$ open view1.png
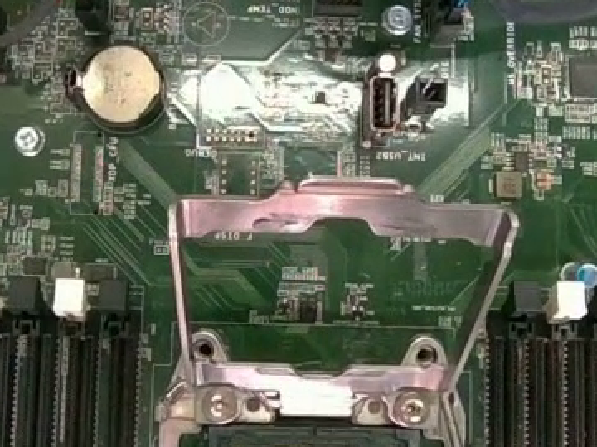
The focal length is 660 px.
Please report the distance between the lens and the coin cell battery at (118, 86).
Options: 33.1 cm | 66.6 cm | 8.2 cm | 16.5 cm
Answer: 16.5 cm
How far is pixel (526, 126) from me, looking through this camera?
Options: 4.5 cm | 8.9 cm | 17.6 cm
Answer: 17.6 cm
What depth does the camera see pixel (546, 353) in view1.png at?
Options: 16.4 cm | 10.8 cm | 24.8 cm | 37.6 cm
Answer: 16.4 cm
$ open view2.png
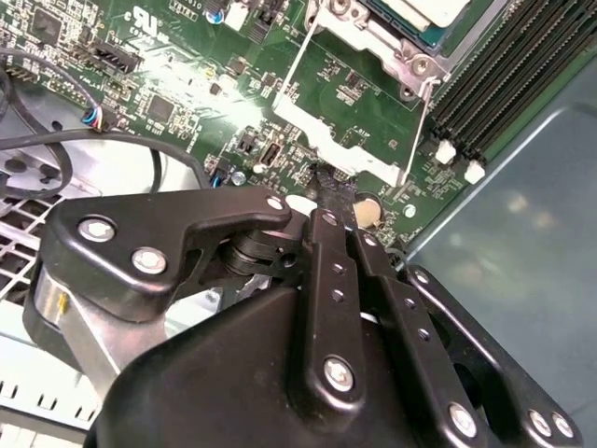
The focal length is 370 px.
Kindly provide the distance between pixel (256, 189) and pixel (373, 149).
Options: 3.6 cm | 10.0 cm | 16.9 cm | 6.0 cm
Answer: 10.0 cm
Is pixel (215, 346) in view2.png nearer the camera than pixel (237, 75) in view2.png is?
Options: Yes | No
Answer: Yes
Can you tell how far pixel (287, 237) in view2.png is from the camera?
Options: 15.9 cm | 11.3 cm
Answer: 11.3 cm
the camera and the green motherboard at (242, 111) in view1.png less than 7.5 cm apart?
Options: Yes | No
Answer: No
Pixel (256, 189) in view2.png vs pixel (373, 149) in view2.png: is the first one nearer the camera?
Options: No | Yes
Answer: Yes
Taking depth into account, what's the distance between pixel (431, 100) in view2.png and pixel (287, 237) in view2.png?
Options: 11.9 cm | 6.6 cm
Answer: 11.9 cm
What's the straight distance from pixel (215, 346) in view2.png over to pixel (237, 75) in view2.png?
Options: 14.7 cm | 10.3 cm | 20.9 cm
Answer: 14.7 cm
